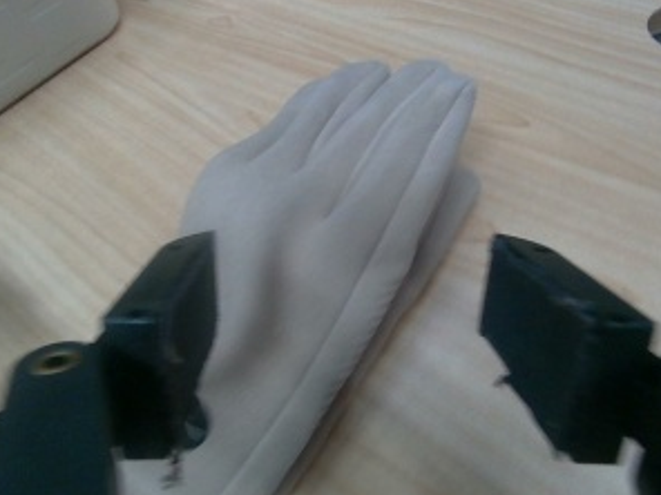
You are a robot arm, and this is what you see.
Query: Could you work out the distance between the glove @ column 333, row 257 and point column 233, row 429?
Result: 6.2 cm.
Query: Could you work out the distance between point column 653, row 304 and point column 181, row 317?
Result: 16.6 cm.
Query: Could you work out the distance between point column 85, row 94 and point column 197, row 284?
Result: 24.9 cm.
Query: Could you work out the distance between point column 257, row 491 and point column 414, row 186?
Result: 10.8 cm.
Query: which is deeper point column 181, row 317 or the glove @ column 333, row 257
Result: The glove @ column 333, row 257.
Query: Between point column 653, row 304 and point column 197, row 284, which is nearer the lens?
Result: Point column 197, row 284.
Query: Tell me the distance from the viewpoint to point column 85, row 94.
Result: 28.0 cm.
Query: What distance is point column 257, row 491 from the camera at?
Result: 14.0 cm.
